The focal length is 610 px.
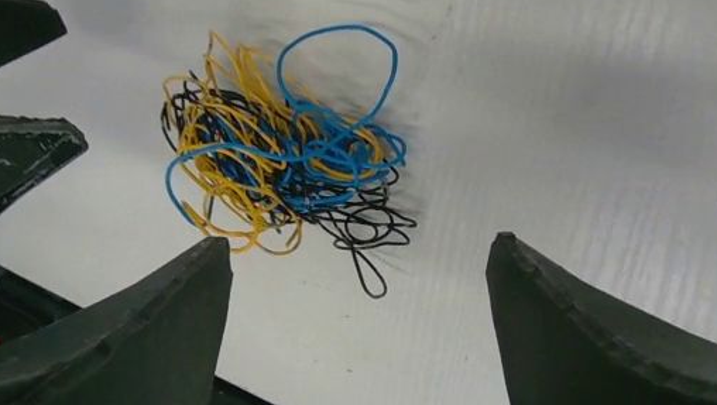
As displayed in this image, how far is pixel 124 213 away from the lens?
14.29 inches

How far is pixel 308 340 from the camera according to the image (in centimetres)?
31.6

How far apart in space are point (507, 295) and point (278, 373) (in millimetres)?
224

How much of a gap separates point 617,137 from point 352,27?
116 mm

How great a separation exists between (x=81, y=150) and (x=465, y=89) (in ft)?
0.471

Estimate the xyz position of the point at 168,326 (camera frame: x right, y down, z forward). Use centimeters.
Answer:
(-3.2, 2.0, 10.2)

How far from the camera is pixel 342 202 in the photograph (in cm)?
26.6

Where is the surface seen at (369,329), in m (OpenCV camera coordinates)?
(0.005, 0.060, 0.295)

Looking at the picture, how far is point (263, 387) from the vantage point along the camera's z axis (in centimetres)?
34.1

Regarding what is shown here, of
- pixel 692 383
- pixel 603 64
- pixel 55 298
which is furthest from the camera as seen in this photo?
pixel 55 298

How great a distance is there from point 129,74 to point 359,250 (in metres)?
0.164

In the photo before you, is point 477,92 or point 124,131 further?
point 124,131

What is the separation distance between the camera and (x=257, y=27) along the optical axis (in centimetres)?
28.3

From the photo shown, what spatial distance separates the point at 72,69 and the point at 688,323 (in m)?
0.341

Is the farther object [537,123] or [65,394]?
[537,123]

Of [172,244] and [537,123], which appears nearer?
[537,123]

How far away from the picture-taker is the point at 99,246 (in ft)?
1.257

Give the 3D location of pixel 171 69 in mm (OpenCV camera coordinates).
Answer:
(-99, -70, 316)

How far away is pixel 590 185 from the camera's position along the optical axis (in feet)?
0.747

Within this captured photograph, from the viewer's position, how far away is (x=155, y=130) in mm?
332

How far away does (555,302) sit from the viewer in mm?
99

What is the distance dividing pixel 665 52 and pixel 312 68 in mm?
145

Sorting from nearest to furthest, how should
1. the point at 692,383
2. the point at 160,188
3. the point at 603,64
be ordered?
the point at 692,383 < the point at 603,64 < the point at 160,188
